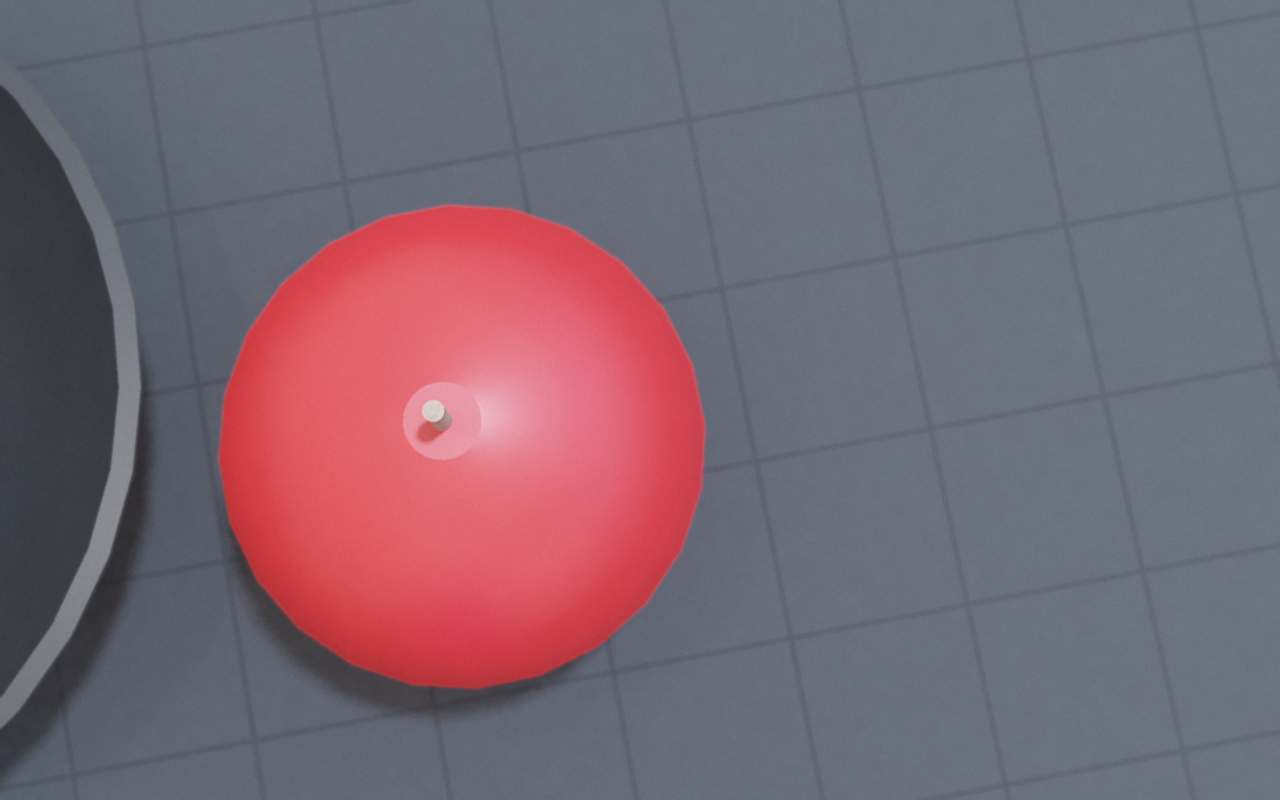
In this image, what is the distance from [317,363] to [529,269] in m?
0.029

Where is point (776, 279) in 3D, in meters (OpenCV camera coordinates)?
(0.022, -0.019, 0.280)

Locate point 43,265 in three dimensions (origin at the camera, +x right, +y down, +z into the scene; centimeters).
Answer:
(-8.9, -2.0, 26.2)

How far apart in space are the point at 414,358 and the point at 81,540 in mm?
63

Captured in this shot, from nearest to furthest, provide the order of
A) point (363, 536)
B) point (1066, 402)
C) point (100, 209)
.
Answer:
point (363, 536) → point (100, 209) → point (1066, 402)

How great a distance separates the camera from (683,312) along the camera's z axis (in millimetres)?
279

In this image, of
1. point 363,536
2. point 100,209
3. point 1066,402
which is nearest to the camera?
point 363,536

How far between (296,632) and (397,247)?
0.248ft

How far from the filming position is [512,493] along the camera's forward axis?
21.5 cm

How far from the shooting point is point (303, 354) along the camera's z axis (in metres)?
0.221

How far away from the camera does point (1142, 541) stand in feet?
0.903

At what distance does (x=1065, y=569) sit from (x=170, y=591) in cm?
14.0

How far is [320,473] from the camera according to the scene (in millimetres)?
217

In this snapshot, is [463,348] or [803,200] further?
[803,200]

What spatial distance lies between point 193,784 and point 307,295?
0.088 metres

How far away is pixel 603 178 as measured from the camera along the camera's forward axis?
282 millimetres

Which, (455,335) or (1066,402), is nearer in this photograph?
(455,335)

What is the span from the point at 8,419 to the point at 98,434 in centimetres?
2.8

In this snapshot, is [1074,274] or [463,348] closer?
[463,348]

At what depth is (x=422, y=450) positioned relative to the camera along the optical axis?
0.214 metres

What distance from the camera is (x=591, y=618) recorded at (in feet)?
0.749

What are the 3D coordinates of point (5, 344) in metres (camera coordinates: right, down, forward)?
(-0.098, -0.009, 0.271)

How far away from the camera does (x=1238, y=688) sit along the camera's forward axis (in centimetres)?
27.3
